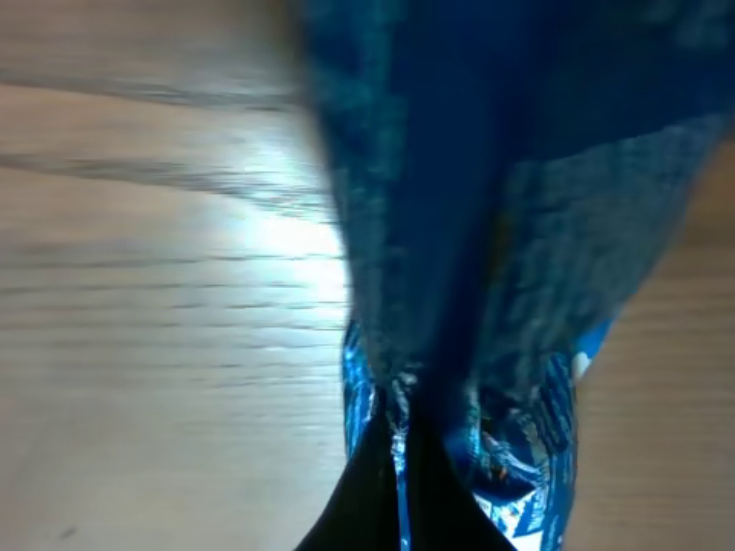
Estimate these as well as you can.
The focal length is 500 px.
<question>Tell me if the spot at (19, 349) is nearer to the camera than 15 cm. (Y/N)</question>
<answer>Y</answer>
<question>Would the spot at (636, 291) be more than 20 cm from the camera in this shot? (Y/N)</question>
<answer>N</answer>
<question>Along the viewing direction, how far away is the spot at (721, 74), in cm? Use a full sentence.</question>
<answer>In camera coordinates, the spot at (721, 74) has a depth of 7 cm.</answer>
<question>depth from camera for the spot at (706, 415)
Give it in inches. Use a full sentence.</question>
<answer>The spot at (706, 415) lies at roughly 5 in from the camera.</answer>
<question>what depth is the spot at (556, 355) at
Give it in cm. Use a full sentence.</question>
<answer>From the lens, the spot at (556, 355) is about 10 cm away.</answer>
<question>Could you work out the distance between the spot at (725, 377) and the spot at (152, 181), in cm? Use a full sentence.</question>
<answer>A straight line from the spot at (725, 377) to the spot at (152, 181) would be 13 cm long.</answer>
